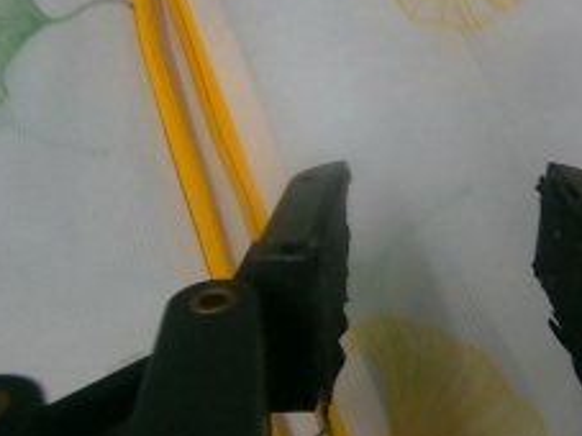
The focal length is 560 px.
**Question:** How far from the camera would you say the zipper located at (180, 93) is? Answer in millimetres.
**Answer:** 164mm

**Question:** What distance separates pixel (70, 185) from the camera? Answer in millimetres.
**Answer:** 161mm

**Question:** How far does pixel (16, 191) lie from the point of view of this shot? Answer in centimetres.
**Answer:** 16.3cm

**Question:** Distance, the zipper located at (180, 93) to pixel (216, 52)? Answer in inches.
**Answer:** 0.6in

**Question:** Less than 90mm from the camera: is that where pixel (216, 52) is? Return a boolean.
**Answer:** false

